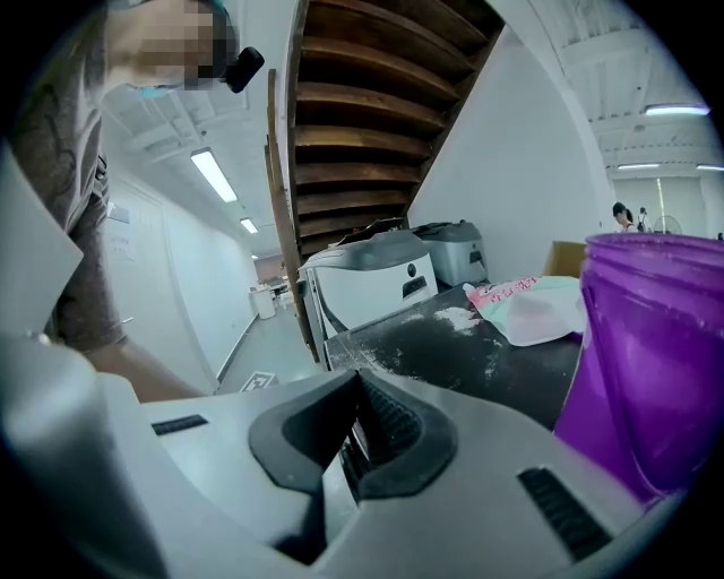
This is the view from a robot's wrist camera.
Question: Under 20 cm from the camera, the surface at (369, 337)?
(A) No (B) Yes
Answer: (A)

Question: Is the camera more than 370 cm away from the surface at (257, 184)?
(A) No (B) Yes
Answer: (A)

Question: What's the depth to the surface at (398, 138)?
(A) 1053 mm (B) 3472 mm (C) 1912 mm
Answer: (A)

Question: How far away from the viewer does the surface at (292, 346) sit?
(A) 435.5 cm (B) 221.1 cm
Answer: (B)

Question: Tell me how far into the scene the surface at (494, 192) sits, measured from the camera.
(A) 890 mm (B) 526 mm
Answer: (A)

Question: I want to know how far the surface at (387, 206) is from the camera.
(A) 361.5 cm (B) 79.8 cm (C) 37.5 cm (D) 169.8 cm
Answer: (D)

